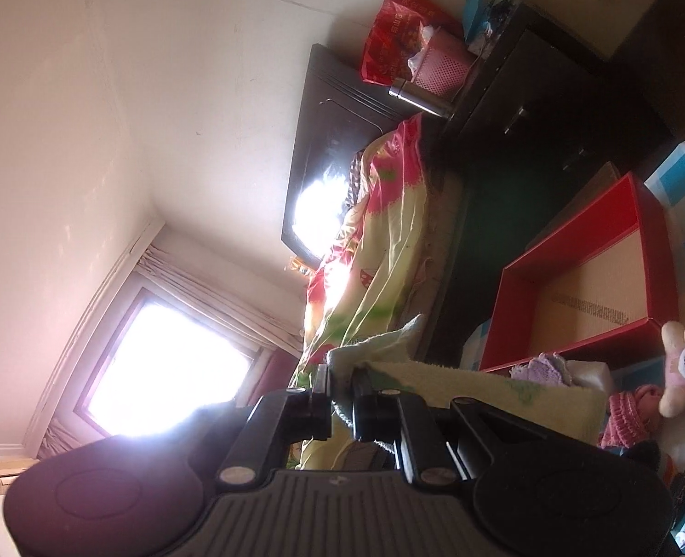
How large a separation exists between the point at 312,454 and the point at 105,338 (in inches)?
117.02

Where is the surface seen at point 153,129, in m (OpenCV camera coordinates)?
(-1.234, -0.998, 1.855)

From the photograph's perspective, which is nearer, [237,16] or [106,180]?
[237,16]

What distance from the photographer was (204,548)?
3.5 cm

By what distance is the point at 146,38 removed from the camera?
4.050 ft

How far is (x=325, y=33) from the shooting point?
1033 millimetres

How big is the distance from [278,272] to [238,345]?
0.774 meters

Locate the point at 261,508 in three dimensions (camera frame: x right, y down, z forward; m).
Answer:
(-0.013, 0.037, 0.046)

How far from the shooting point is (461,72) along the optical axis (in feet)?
2.595

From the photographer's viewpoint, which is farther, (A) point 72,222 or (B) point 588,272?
(A) point 72,222

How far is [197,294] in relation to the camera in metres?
2.887

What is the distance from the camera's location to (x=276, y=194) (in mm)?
1982

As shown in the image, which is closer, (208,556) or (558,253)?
(208,556)

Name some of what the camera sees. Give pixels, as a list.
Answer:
- red box (657, 251)

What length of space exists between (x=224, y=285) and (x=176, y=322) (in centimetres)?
58.8

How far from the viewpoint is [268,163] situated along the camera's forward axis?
5.876 feet

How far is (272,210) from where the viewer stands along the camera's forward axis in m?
2.150

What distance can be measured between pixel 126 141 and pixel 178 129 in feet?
1.868
